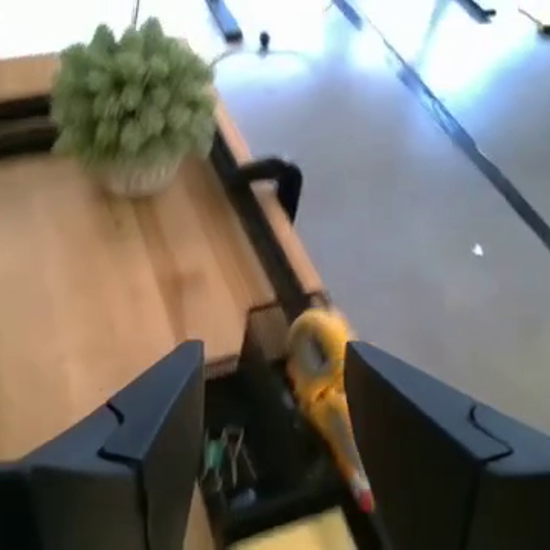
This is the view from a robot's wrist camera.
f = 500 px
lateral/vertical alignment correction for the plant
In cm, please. Left: 9.3 cm; up: 5.3 cm
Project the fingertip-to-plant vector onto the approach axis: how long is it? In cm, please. 31.8 cm
